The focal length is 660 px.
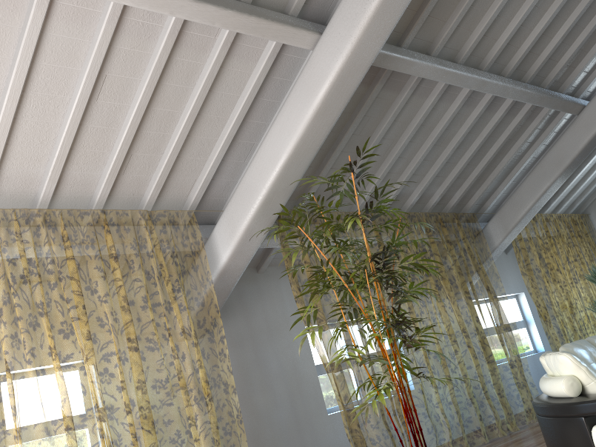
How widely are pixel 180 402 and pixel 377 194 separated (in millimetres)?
6343

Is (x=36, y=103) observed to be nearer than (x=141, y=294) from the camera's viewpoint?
Yes

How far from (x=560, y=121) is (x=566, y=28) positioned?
1651mm

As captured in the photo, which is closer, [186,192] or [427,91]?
[186,192]

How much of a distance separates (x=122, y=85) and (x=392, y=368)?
2.61m

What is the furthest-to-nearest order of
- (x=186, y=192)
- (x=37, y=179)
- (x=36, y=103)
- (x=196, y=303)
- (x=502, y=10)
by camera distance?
(x=196, y=303)
(x=502, y=10)
(x=186, y=192)
(x=37, y=179)
(x=36, y=103)

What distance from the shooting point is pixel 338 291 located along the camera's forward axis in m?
4.72

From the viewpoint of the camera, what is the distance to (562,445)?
3.92m

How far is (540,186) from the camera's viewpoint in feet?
26.3

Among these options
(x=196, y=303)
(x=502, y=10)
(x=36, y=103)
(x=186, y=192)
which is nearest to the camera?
(x=36, y=103)

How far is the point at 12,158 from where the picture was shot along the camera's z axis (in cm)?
426

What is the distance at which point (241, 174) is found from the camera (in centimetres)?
563

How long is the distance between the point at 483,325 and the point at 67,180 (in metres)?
9.32

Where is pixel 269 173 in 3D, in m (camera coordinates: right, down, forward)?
(-0.21, -0.38, 4.96)

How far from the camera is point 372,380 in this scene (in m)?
4.64

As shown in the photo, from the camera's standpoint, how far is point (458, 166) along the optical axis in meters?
7.55

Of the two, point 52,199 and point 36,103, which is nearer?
point 36,103

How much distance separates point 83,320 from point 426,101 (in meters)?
12.9

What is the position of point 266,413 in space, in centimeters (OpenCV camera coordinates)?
(-30, 181, 625)

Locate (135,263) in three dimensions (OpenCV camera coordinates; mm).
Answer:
(-2628, 642, 10565)

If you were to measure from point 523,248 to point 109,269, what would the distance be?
1236cm

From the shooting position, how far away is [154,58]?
14.0 feet

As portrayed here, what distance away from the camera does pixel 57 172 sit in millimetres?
4457
